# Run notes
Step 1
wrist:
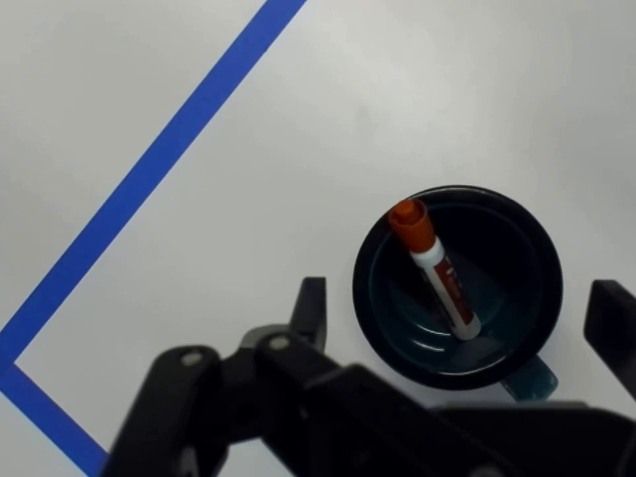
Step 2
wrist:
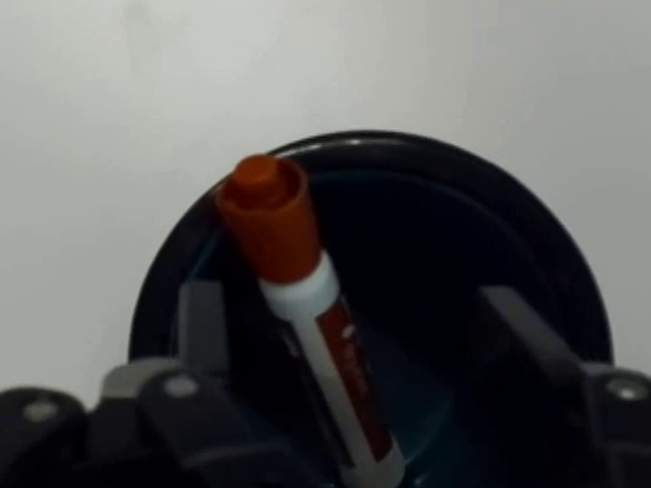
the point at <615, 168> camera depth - 0.306 m.
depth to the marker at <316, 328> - 0.207 m.
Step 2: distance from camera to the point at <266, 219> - 0.181 m.
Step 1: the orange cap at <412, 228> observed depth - 0.224 m.
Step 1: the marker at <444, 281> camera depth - 0.254 m.
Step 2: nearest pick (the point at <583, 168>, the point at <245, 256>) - The point at <245, 256>.
